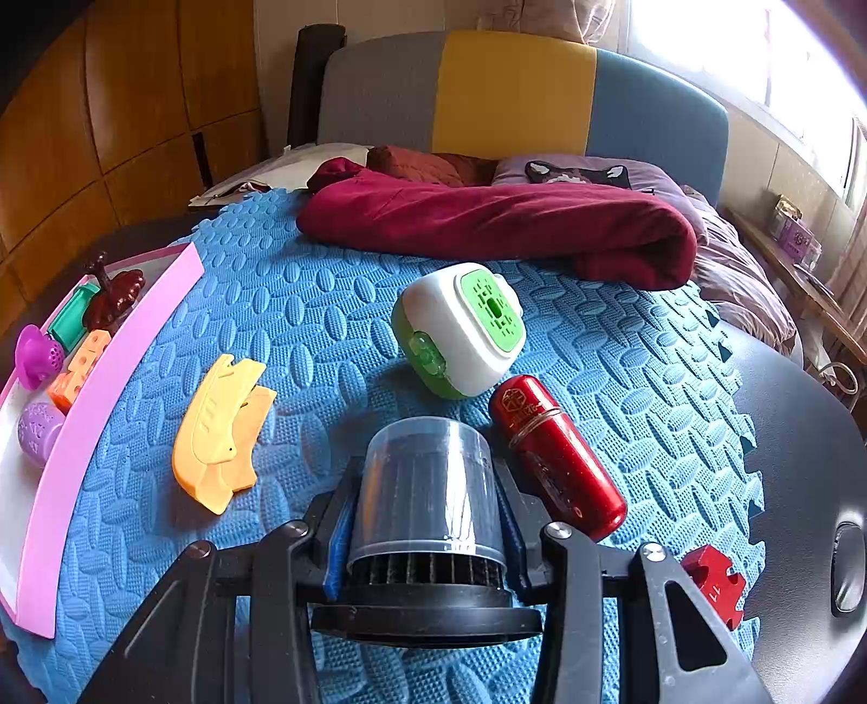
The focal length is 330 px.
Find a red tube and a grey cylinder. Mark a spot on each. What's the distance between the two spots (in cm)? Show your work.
Red tube: pixel (579, 495), depth ≈ 10.1 cm
Grey cylinder: pixel (428, 490), depth ≈ 8.6 cm
Gap across the image ≈ 5.3 cm
Depth gap = 10.1 - 8.6 = 1.5 cm
Total distance = sqrt(gap across the image^2 + depth gap^2) = sqrt(5.3^2 + 1.5^2) = 5.5 cm
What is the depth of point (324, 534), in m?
0.078
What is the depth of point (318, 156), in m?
0.538
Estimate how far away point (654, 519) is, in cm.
11.4
